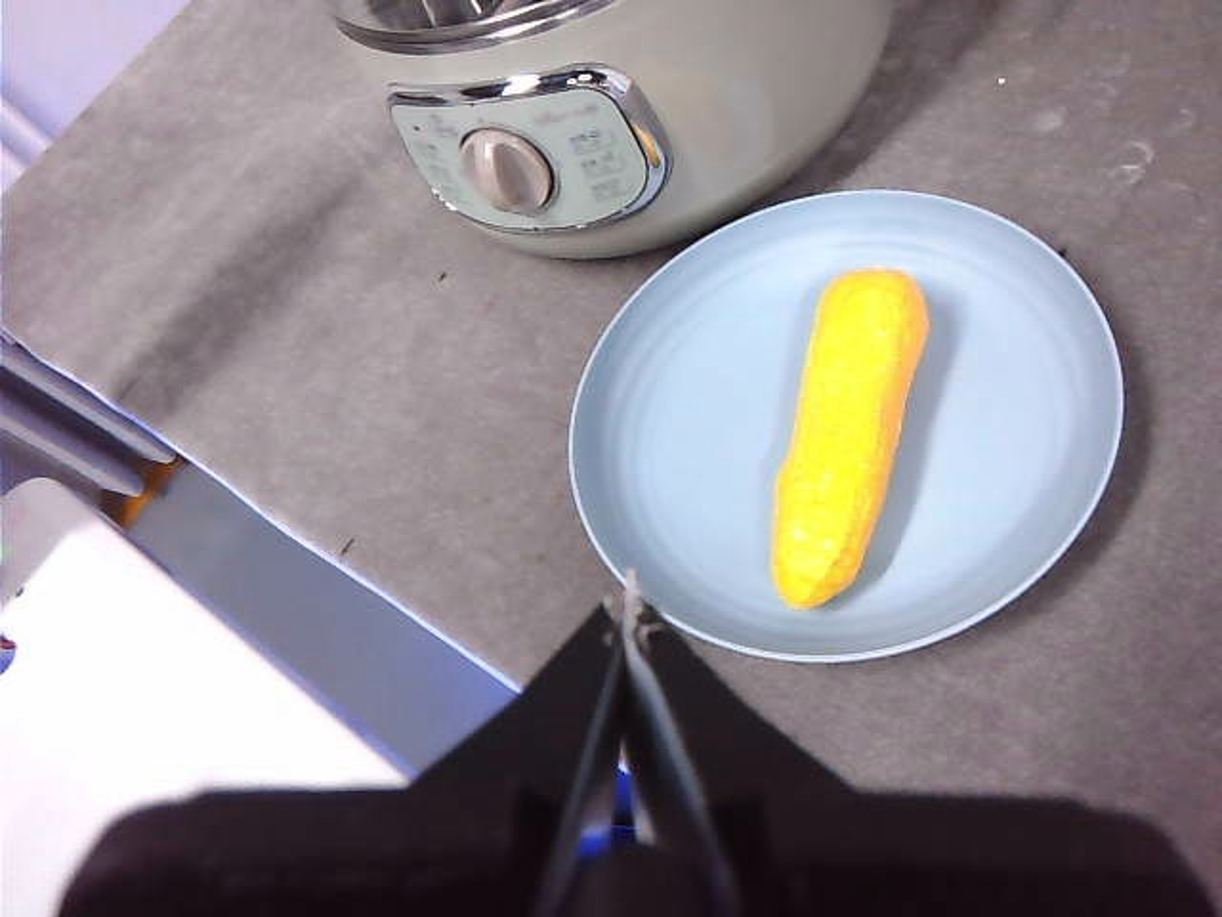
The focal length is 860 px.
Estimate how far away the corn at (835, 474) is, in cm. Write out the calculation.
Real span ~ 12.8 cm
Edge pixels: (804, 608), (884, 268)
Apparent span = sqrt((884 - 804)**2 + (608 - 268)**2) = 349 px
Distance from the camera = focal length * real span / apparent span = 860 * 12.8 / 349 = 31.5 cm
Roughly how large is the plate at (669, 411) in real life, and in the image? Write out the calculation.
Real span ~ 19.9 cm
Edge pixels: (571, 426), (1121, 426)
Apparent span = 1121 - 571 = 550 px
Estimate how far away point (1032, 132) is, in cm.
37.4
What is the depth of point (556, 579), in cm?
35.1
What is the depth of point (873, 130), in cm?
40.7
